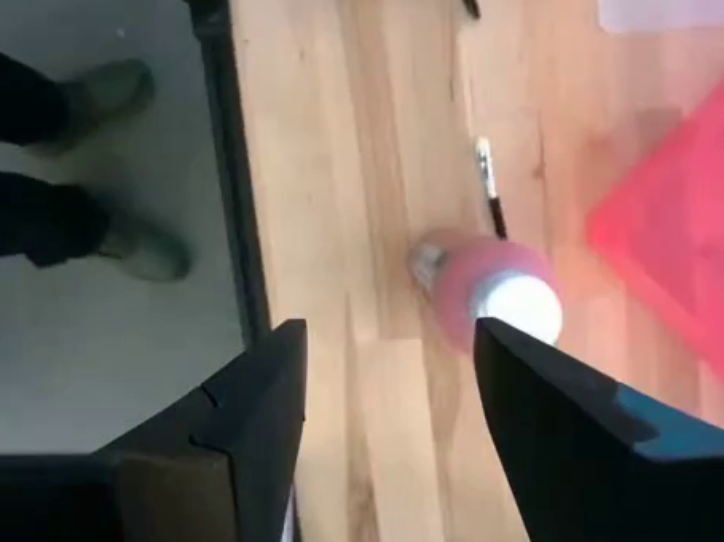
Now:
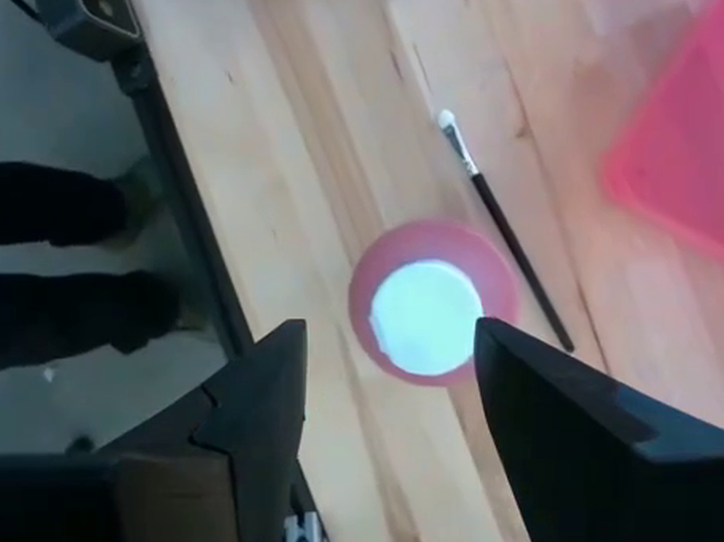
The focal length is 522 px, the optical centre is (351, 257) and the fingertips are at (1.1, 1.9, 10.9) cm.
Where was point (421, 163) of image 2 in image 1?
[451, 176]
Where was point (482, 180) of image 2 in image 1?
[497, 204]
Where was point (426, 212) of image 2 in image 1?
[445, 217]
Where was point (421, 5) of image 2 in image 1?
[484, 49]
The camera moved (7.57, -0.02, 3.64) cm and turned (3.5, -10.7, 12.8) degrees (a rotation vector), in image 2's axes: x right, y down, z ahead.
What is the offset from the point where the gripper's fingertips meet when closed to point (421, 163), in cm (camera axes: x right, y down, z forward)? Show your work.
Match in image 1: (451, 176)
Lens distortion: small
Corrected for the turn = (451, 176) rotated by (-3.5, 10.7, -12.8) degrees = (537, 173)
Shift in x = 537 - 421 = 116 px
Pixels from centre = 537 - 351 = 186 px
Depth = (focal length × move right - pixels from centre × move ahead) / shift = (522 × 7.57 - 186 × 3.64) / 116 = (3951.54 - 677.04) / 116 = 3274.5 / 116 = 28.2 cm
Right of the camera = (x - centre x) × depth / focal length = (421 - 351) × 28.2 / 522 = 3.8 cm
Down from the camera = (y - centre y) × depth / focal length = (163 - 257) × 28.2 / 522 = -5.1 cm
Offset = (right, down, depth) - fingertips = (3.8, -5.1, 28.2) - (1.1, 1.9, 10.9) = (2.7, -7.0, 17.3) cm
Between the fingers? no
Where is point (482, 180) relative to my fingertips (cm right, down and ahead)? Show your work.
Match in image 1: (497, 204)
Lens distortion: small
Corrected for the turn = (497, 204) rotated by (-3.5, 10.7, -12.8) degrees = (594, 189)
Shift in x = 594 - 482 = 112 px
Pixels from centre = 594 - 351 = 243 px
Depth = (focal length × move right - pixels from centre × move ahead) / shift = (522 × 7.57 - 243 × 3.64) / 112 = (3951.54 - 884.52) / 112 = 3067.02 / 112 = 27.4 cm
Right of the camera = (x - centre x) × depth / focal length = (482 - 351) × 27.4 / 522 = 6.9 cm
Down from the camera = (y - centre y) × depth / focal length = (180 - 257) × 27.4 / 522 = -4.0 cm
Offset = (right, down, depth) - fingertips = (6.9, -4.0, 27.4) - (1.1, 1.9, 10.9) = (5.8, -5.9, 16.5) cm
Between the fingers? no
